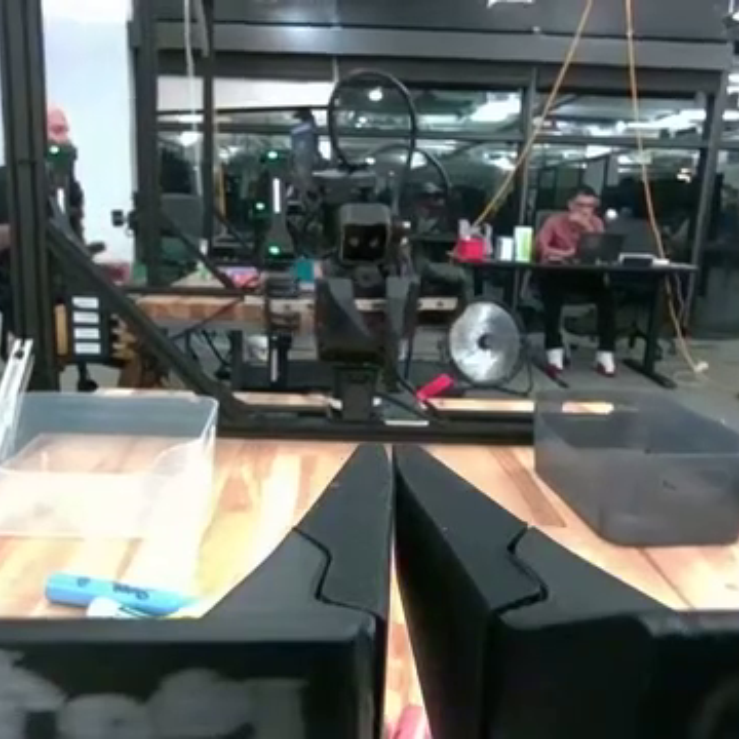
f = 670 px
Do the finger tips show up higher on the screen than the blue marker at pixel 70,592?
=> Yes.
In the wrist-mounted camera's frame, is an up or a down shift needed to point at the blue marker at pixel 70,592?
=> Move the hand down.
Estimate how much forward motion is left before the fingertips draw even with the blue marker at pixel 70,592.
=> 25.7 centimeters forward.
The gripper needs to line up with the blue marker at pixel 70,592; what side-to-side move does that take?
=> Approximately 18.6 centimeters to the left.
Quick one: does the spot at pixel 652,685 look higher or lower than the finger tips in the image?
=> The spot at pixel 652,685 is lower in the image.
